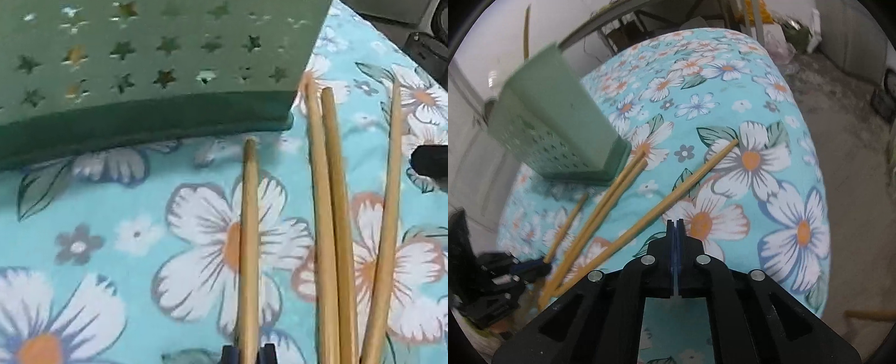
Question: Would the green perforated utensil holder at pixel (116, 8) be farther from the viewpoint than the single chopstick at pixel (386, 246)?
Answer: No

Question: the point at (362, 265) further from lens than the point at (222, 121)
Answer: No

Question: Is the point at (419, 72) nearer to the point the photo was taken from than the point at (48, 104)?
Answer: No

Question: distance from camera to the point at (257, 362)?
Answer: 10.3 cm

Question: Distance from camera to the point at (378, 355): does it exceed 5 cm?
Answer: Yes

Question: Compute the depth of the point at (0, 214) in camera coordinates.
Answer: 13.0 cm

